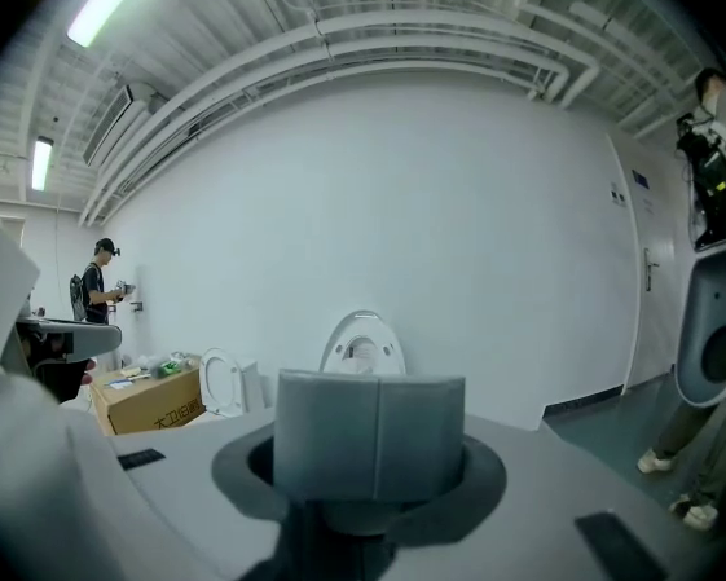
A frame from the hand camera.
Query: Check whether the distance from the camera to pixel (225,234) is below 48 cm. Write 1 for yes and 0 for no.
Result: 0
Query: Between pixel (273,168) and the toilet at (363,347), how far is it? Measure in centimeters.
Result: 123.8 cm.
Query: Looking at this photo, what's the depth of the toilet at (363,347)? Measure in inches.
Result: 36.8 in.
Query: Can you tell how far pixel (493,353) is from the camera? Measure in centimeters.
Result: 89.1 cm.
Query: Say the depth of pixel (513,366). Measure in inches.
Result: 34.3 in.
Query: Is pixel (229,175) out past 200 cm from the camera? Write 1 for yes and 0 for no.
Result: 0
